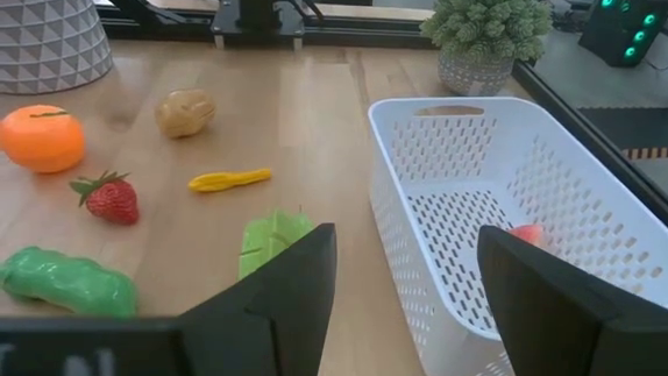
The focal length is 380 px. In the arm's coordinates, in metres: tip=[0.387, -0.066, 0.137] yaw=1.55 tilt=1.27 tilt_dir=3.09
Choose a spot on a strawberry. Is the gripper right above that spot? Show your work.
Strawberry: pixel (107, 193)
Spot straight below the gripper: below the image
Gap right in the image ≈ -0.189 m
Gap up in the image ≈ 0.135 m
Image right, in the arm's axes = (cos(yaw), sin(yaw)) = (cos(1.55), sin(1.55)) = (0.021, 1.000)
Image up, in the arm's axes = (-sin(yaw), cos(yaw)) = (-1.000, 0.021)
Move = gap right × image right + gap up × image up = -0.189 × (0.021, 1.000) + 0.135 × (-1.000, 0.021) = (-0.139, -0.186) m
Goal = tip + move = (0.387, -0.066) + (-0.139, -0.186) = (0.248, -0.252) m
Length of the move = √((-0.139)² + (-0.186)²) = 0.232 m
Lined up (within 0.02 m)? 0.232 ≥ 0.02, so no
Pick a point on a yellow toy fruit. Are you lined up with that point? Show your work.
Yellow toy fruit: pixel (184, 112)
Spot straight below the gripper: below the image
Gap right in the image ≈ -0.174 m
Gap up in the image ≈ 0.243 m
Image right, in the arm's axes = (cos(yaw), sin(yaw)) = (cos(1.55), sin(1.55)) = (0.021, 1.000)
Image up, in the arm's axes = (-sin(yaw), cos(yaw)) = (-1.000, 0.021)
Move = gap right × image right + gap up × image up = -0.174 × (0.021, 1.000) + 0.243 × (-1.000, 0.021) = (-0.247, -0.169) m
Goal = tip + move = (0.387, -0.066) + (-0.247, -0.169) = (0.140, -0.235) m
Length of the move = √((-0.247)² + (-0.169)²) = 0.299 m
Lined up (within 0.02 m)? 0.299 ≥ 0.02, so no
